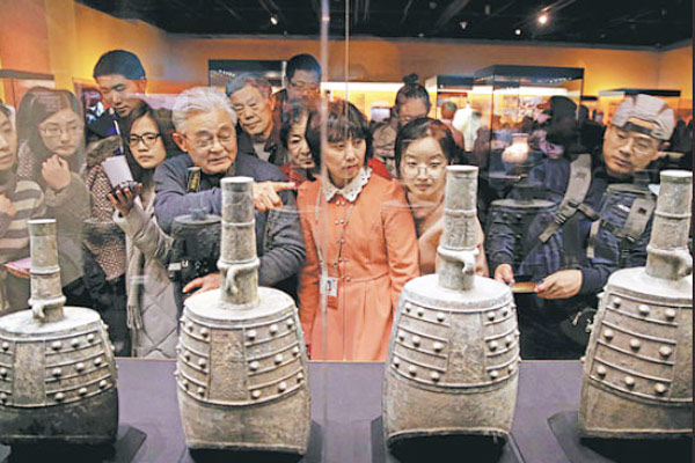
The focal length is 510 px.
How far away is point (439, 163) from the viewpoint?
6.04ft

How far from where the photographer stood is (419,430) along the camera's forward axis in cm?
121

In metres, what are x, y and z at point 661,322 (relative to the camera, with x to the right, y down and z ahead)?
(0.72, 0.21, 1.17)

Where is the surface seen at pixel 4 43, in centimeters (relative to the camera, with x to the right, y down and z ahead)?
(-125, -69, 185)

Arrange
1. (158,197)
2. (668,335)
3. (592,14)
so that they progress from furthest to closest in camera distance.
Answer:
1. (158,197)
2. (592,14)
3. (668,335)

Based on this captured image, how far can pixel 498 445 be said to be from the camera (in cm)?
128

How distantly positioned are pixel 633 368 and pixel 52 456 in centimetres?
143

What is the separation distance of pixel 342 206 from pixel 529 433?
99cm

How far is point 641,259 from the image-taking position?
1.88 m

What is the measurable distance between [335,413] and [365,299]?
1.90 feet

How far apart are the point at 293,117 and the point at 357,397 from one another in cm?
98

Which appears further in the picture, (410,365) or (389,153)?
(389,153)

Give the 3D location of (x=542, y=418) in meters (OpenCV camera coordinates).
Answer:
(0.56, 0.54, 1.47)

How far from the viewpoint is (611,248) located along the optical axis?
6.34 feet

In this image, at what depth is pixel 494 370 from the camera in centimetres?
118

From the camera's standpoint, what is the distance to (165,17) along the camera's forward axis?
176 cm

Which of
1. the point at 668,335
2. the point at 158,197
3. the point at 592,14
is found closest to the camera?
the point at 668,335

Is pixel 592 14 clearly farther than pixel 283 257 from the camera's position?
No

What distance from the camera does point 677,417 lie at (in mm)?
1201

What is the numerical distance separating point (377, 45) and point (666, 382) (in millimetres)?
1321

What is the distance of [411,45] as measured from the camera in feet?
5.82

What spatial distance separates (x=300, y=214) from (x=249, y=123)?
1.23 feet

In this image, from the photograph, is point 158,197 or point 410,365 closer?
point 410,365
